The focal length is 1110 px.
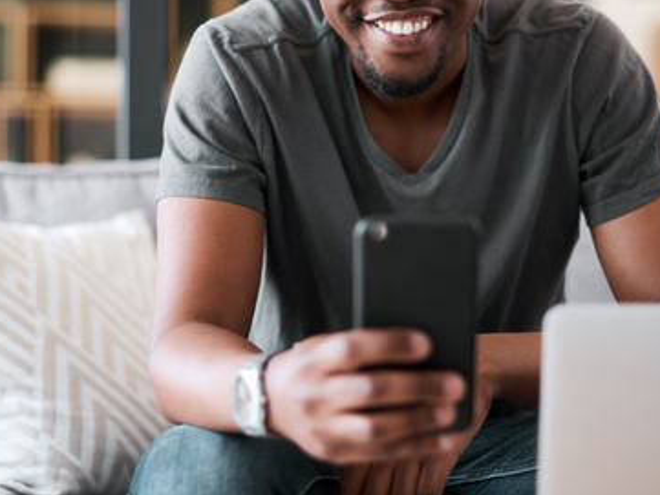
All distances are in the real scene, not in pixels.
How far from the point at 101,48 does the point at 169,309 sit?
148 inches

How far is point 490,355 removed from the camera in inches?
40.6

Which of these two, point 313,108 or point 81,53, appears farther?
point 81,53

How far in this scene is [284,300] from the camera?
4.04ft

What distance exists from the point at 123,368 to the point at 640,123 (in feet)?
2.24

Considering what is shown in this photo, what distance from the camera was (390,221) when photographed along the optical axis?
0.70 m

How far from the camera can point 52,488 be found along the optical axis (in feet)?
4.14

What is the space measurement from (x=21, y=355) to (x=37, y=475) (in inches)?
5.8

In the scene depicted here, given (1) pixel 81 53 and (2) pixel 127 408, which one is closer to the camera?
(2) pixel 127 408

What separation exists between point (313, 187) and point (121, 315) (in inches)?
15.3

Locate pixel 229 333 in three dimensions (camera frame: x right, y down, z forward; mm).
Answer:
(-90, 77, 1001)

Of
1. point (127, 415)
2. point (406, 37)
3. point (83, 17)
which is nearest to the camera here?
point (406, 37)

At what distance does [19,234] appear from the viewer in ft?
4.73

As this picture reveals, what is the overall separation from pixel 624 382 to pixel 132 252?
3.22 ft

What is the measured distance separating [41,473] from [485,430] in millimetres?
504

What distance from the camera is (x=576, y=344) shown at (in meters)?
0.65

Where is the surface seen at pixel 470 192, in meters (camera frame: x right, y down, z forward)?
(0.15, -0.06, 1.19)

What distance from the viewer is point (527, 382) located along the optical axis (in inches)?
41.1

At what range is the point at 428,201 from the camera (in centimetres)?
118

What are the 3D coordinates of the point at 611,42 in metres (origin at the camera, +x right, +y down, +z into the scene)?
(0.33, -0.24, 1.26)

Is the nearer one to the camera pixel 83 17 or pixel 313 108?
pixel 313 108

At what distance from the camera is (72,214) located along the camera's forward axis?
1652 millimetres

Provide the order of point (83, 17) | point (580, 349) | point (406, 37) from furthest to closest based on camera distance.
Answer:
point (83, 17), point (406, 37), point (580, 349)
